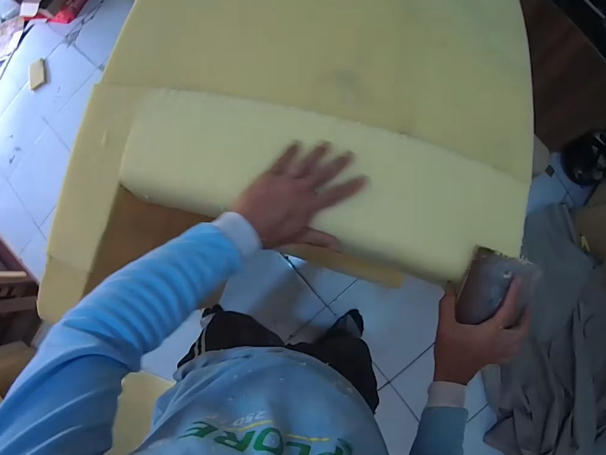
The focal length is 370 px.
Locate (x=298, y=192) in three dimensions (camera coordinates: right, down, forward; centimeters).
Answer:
(-0.5, -4.3, 46.1)

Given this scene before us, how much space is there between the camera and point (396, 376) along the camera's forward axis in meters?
1.35

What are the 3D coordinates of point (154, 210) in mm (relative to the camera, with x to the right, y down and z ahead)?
(-298, -40, 714)

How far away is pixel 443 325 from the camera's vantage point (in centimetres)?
48.4

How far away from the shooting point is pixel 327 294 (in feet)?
4.60

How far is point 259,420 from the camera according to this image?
273 millimetres

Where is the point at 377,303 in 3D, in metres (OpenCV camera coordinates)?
(0.293, 0.281, 1.403)

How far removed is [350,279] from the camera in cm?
140.6

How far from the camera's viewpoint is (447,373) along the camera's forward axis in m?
0.46

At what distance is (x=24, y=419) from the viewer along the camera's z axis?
169 mm

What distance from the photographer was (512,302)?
1.451 feet

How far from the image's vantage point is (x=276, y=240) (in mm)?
487
